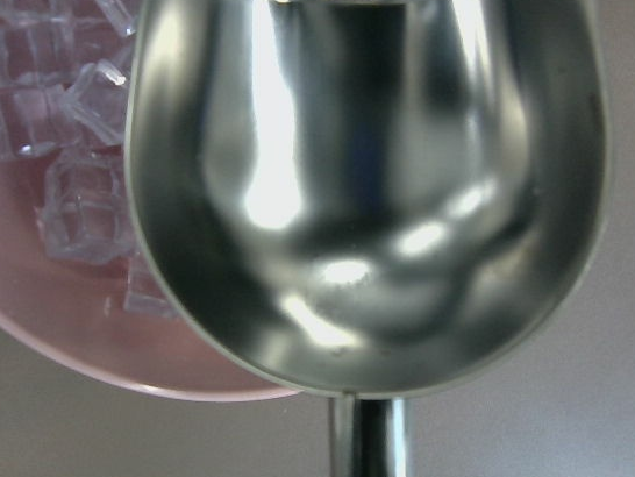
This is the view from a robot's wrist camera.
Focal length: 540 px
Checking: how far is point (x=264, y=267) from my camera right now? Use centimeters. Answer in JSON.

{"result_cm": 13.1}

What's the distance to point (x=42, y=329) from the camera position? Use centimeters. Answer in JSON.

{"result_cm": 16.8}

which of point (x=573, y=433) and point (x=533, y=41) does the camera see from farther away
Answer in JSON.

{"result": "point (x=573, y=433)"}

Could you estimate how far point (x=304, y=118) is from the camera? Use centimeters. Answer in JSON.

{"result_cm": 13.6}

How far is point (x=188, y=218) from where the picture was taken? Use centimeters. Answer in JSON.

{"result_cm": 12.6}

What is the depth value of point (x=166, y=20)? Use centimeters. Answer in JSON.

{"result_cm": 12.7}

